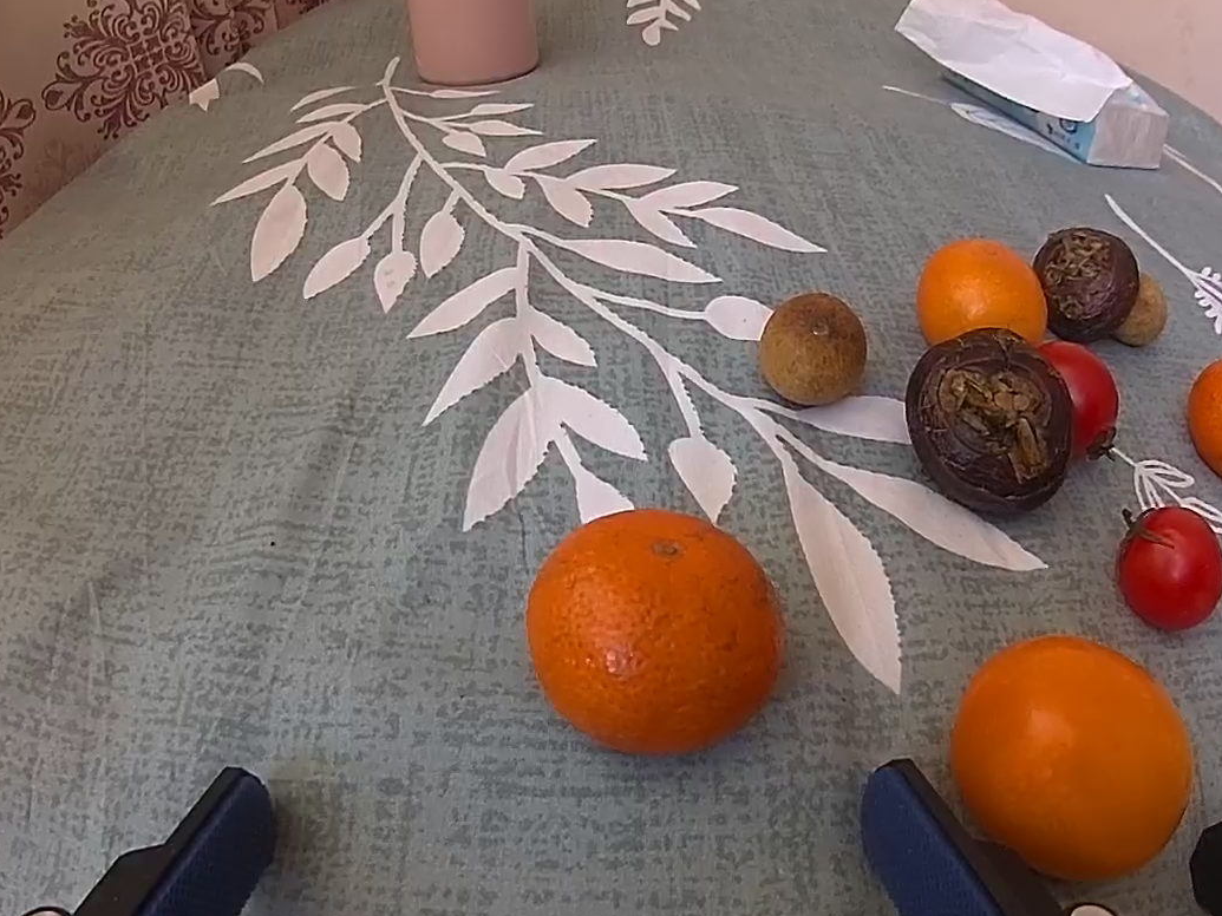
Suppose you list the objects from nearest to farthest relative to the camera. Is the pink tumbler listed later than the smooth orange at pixel [975, 286]?
a) yes b) no
-> a
Loading items starting from the right side of the image, is the smooth orange at pixel [975, 286] loaded after or before the large orange at pixel [654, 626]?
a) before b) after
-> a
Would it be false to say the large orange at pixel [654, 626] is to the right of the small red fruit at pixel [1173, 568] from the camera's view?
a) yes b) no
-> a
If sunlight bounced off a mirror at the pink tumbler and landed on the small red fruit at pixel [1173, 568], which way in the frame would the reflected light travel, right or left?
a) right b) left
-> a
Looking through the camera, which side of the pink tumbler does the smooth orange at pixel [975, 286] sit on, right or left?
a) right b) left
-> a
If you set aside whichever of the pink tumbler and the small red fruit at pixel [1173, 568] is farther from the camera, is the small red fruit at pixel [1173, 568] what remains?
a) yes b) no
-> a
